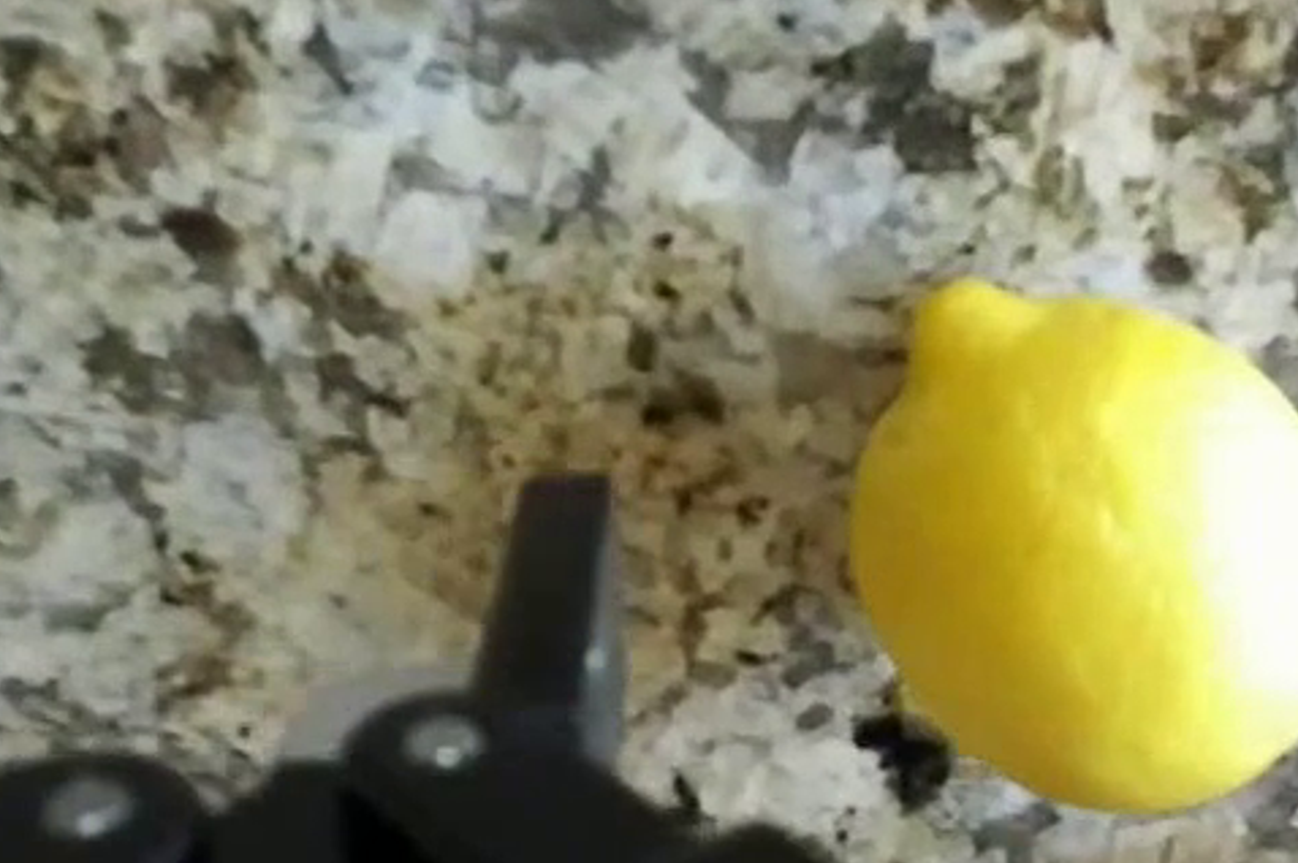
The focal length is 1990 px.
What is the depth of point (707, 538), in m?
0.28
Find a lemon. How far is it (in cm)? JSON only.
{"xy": [1103, 544], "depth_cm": 21.7}
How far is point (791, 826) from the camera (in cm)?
30.1
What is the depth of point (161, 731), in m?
0.29
